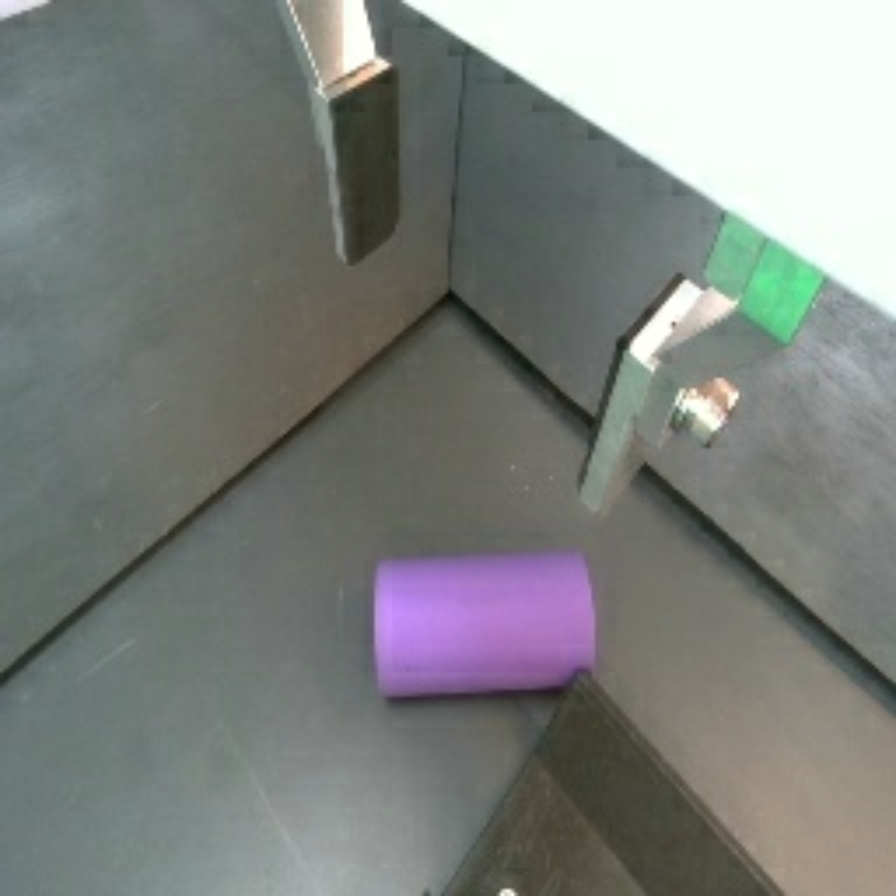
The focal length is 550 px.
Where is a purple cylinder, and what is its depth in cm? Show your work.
Pixel: (523, 621)
Opposite edges: (375, 629), (591, 618)
Span in pixels = sqrt((591 - 375)^2 + (629 - 618)^2) = 216 px
Actual span ≈ 9.8 cm
Depth = focal length * actual span / span in pixels = 550 * 9.8 / 216 = 25.0 cm
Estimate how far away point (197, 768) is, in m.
0.262
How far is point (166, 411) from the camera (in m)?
0.310
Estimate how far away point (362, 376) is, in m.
0.379
